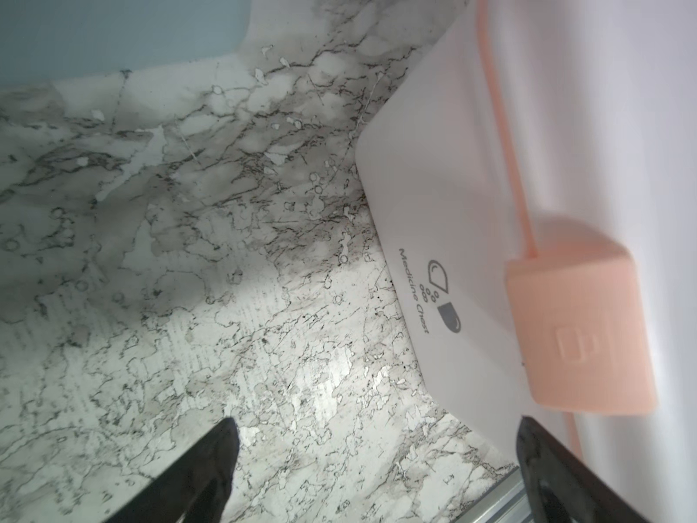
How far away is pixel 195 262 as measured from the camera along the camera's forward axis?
17.2cm

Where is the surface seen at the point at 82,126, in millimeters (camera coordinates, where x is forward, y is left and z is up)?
(156, 130, 62)

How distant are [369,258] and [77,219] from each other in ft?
0.522

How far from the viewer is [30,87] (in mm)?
149

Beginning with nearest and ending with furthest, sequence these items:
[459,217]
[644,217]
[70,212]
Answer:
[644,217], [459,217], [70,212]

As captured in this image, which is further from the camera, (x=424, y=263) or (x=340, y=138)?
(x=340, y=138)

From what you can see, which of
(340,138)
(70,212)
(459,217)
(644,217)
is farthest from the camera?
(340,138)

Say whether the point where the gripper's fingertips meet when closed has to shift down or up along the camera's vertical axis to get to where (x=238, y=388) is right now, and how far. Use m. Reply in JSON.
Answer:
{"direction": "down", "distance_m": 0.020}

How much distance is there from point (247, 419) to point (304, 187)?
0.458 ft

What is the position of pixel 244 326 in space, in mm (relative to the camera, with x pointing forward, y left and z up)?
(181, 62, -37)

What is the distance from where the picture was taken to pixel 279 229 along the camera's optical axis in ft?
0.615

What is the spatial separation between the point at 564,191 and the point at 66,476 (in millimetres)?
243

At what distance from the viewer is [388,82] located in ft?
0.696

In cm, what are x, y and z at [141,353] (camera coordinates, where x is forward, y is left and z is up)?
(16.4, 10.9, -4.6)

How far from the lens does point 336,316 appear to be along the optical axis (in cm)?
20.1

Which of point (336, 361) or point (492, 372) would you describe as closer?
point (492, 372)

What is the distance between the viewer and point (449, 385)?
0.180m

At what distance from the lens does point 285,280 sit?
0.189 meters

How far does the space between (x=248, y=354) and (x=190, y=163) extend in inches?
4.27

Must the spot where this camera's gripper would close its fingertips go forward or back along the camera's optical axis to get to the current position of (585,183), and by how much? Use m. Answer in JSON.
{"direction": "back", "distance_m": 0.024}

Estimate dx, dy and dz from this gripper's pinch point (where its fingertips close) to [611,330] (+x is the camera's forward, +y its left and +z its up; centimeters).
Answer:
(-2.4, -6.0, 3.6)

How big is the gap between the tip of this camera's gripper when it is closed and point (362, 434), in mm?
132

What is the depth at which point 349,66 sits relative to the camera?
20.2cm

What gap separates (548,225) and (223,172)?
0.166 meters

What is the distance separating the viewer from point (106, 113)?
0.159 m

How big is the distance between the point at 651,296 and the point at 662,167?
30 millimetres
